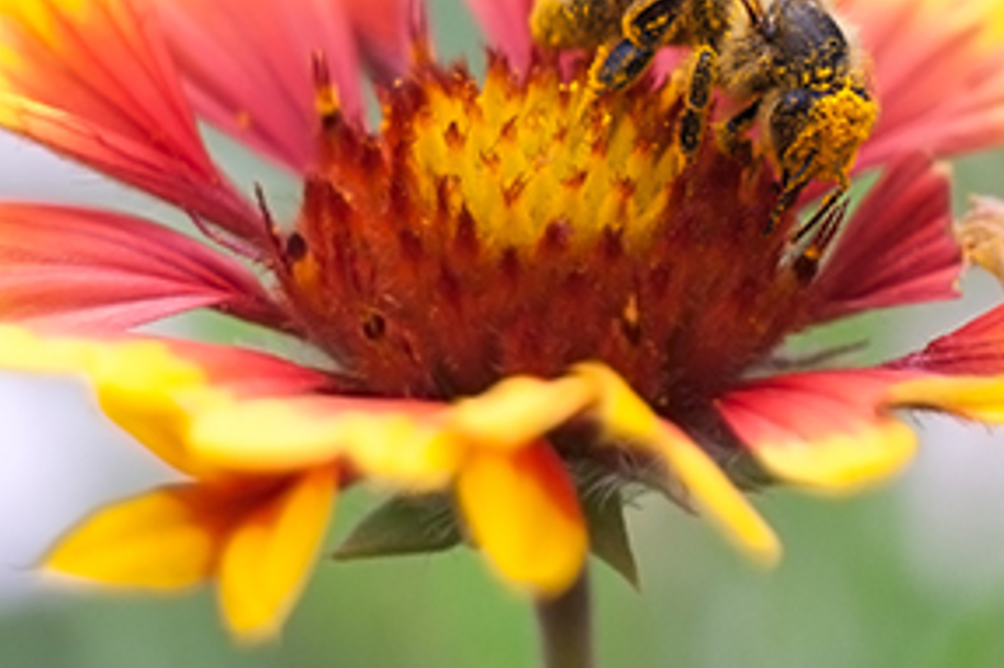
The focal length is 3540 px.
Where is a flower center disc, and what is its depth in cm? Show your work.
Location: (533, 243)
Opposite edges: (295, 222), (792, 271)
Apparent span = sqrt((792 - 295)**2 + (271 - 222)**2) = 499 px
Physical span ~ 1.9 cm
Depth = focal length * physical span / apparent span = 3540 * 1.9 / 499 = 13.5 cm
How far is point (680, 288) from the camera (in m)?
0.136
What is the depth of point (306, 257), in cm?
13.7
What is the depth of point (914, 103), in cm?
15.4
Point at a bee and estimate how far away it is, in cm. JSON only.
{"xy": [725, 22], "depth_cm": 14.3}
